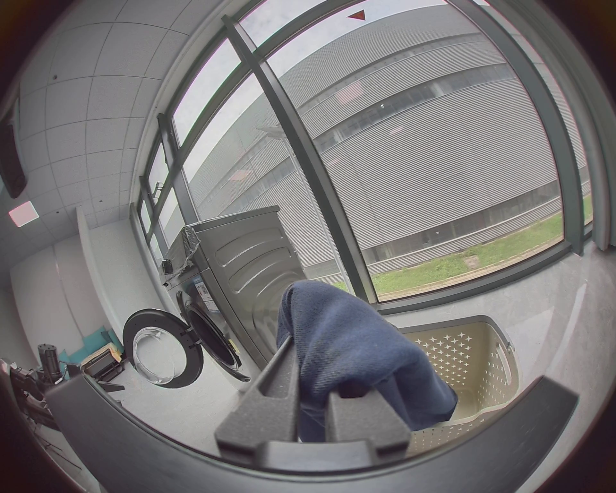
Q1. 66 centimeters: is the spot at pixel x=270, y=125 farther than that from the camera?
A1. yes

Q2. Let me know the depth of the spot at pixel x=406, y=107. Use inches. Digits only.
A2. 24.1

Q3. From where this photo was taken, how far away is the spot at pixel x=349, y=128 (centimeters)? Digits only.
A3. 77.0

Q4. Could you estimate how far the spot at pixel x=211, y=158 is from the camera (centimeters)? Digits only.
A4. 129.8

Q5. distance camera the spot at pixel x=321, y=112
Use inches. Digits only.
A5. 31.2

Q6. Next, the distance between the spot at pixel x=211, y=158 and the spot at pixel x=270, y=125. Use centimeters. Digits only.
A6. 74.3

